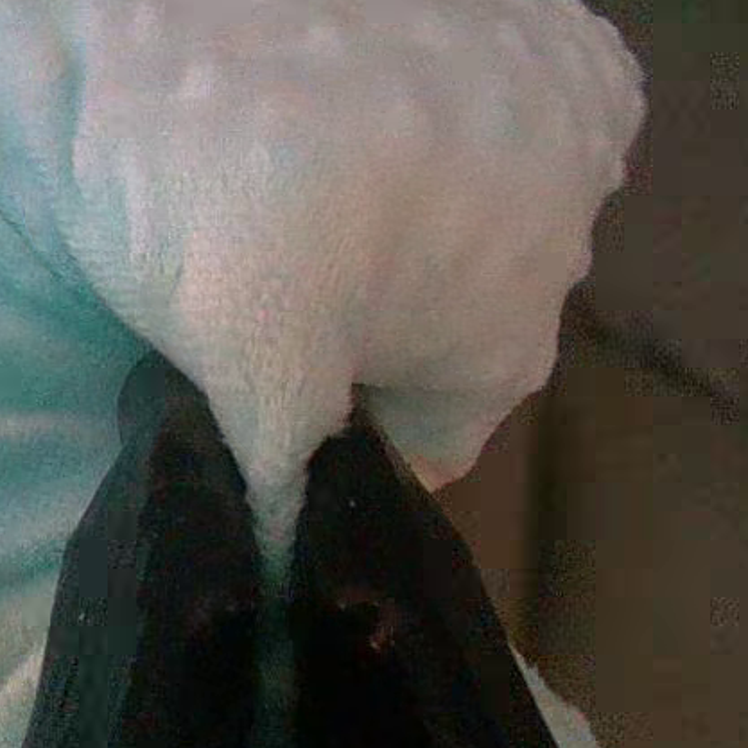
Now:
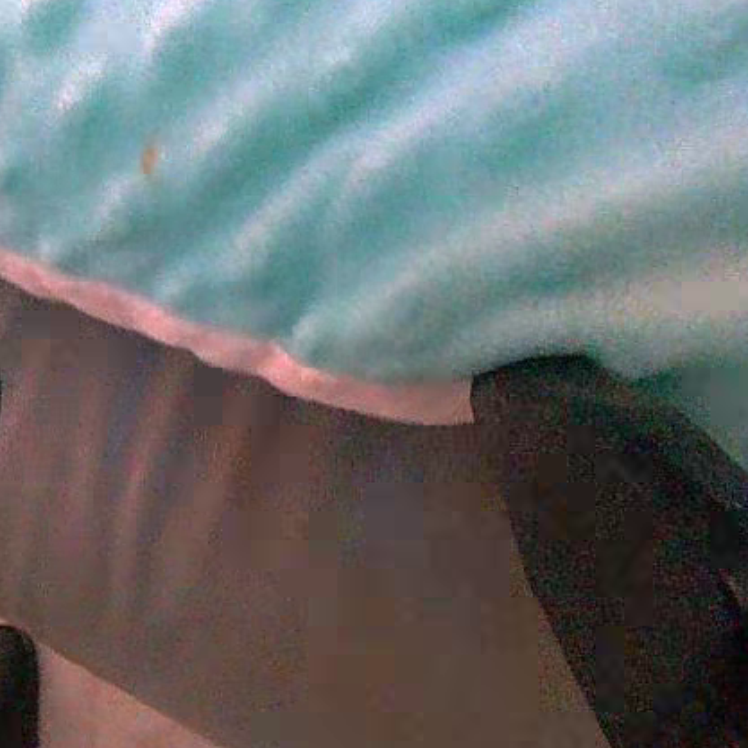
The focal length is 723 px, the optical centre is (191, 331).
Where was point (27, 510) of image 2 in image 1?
out of view
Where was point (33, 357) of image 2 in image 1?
out of view
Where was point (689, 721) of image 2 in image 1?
on the gripper
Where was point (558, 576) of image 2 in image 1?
on the gripper
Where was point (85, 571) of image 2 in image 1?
out of view
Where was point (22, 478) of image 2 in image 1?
out of view
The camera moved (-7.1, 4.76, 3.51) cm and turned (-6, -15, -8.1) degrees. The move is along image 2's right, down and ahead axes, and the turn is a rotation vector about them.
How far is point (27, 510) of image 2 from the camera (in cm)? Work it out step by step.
In image 1: out of view, so can't triangulate
Estimated depth ≈ 20.6 cm
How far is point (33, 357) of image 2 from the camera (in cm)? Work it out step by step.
In image 1: out of view, so can't triangulate
Estimated depth ≈ 20.4 cm
